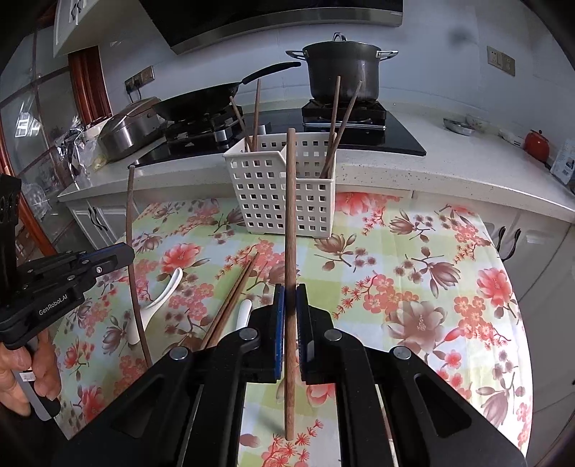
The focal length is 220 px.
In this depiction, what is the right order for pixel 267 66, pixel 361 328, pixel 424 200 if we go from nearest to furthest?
pixel 361 328 → pixel 424 200 → pixel 267 66

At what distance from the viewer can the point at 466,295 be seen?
22.7 centimetres

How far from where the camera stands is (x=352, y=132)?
0.45m

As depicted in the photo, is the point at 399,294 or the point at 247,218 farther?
the point at 247,218

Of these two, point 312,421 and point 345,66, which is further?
point 345,66

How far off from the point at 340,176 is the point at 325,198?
0.252 ft

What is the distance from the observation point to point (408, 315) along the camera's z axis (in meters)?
0.23

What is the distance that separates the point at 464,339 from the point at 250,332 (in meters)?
0.27

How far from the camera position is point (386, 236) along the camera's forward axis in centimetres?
33.4

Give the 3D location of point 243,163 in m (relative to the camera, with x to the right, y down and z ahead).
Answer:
(-0.061, -0.100, 0.282)

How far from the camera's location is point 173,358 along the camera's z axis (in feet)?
0.20

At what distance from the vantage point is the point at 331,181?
0.881 feet

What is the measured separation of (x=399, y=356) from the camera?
0.06 meters

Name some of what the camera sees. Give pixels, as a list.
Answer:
- white perforated utensil basket [280,190]

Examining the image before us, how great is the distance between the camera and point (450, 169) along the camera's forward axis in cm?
29.9

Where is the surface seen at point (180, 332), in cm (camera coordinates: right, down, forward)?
(-14.1, 12.4, 24.5)

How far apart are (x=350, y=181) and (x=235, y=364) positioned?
33.5cm

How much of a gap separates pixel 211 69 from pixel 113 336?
3.355 ft
